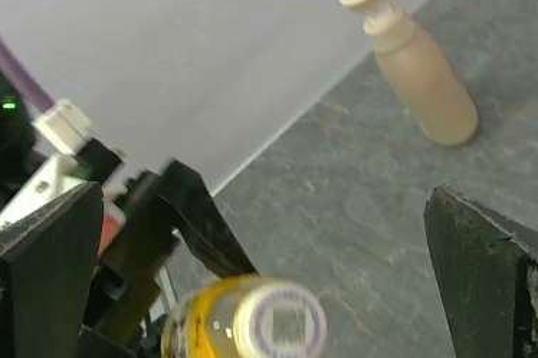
Cropping away the half of the image without the beige pump-top soap bottle @ [413, 78], which half would be kept, right or left? Answer in JSON. -> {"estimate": "right"}
From the camera's angle, does the cap @ [272, 325] head right if it's pushed at the beige pump-top soap bottle @ [413, 78]? Answer in JSON. -> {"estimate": "yes"}
To stretch a string straight from the camera to one object, which needs the shorter string, the cap @ [272, 325] or the beige pump-top soap bottle @ [413, 78]? Answer in JSON. -> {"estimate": "the cap"}
